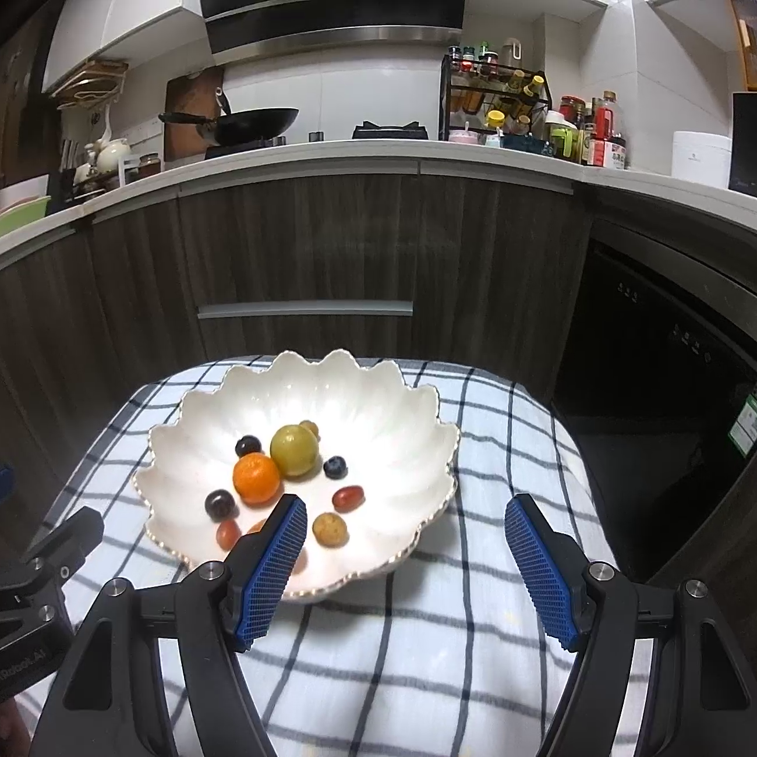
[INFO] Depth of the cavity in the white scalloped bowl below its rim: 60 mm
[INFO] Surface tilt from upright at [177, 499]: 34°
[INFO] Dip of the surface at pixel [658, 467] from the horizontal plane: 89°
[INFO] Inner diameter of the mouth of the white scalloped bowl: 267 mm
